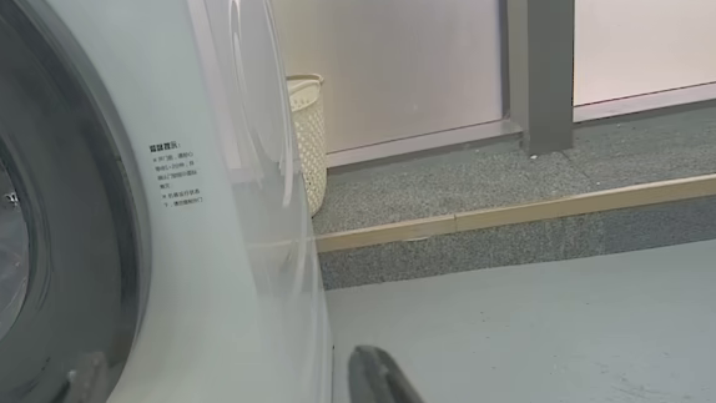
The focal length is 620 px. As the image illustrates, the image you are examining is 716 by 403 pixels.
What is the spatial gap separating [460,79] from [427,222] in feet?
1.287

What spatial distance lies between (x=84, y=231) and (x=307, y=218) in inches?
17.54

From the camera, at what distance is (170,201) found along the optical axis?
0.440 meters

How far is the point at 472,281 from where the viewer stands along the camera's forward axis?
3.799ft

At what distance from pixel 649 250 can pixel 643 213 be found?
0.071 meters

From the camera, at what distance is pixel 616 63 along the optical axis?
1.421m

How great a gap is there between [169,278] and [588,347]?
70.1cm

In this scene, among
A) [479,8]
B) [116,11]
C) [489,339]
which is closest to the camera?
[116,11]

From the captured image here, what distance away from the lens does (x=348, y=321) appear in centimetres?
108.5

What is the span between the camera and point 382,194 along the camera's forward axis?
1.291 metres

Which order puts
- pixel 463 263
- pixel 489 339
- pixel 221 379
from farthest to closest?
pixel 463 263
pixel 489 339
pixel 221 379

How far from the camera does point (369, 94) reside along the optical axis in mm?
1391

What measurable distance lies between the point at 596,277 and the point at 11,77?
99.3 centimetres

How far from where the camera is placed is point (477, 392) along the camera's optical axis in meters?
0.888

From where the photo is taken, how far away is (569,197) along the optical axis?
1152 millimetres

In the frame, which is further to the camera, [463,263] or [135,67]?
[463,263]

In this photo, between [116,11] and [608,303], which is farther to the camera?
[608,303]

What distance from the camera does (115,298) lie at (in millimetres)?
430

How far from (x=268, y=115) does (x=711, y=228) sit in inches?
34.58

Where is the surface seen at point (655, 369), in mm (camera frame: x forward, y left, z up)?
(901, -393, -230)

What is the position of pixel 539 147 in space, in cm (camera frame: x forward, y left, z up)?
(135.6, -34.9, 9.9)

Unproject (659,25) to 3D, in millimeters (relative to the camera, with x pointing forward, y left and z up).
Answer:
(1397, -575, 336)

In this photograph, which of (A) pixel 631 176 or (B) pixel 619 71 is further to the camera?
(B) pixel 619 71
